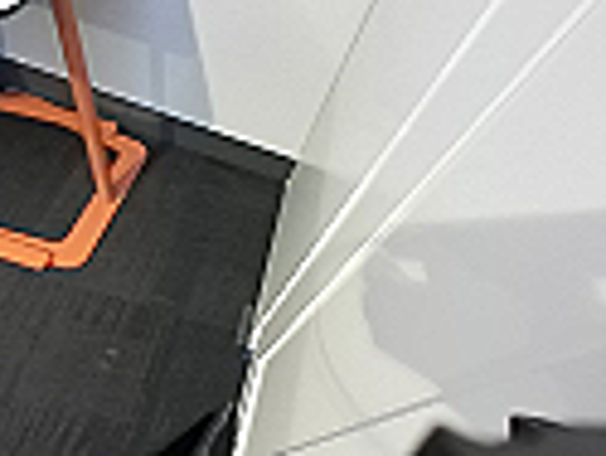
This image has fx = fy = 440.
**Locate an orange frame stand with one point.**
(21, 181)

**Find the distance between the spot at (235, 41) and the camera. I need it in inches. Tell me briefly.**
Close to 39.0 inches.

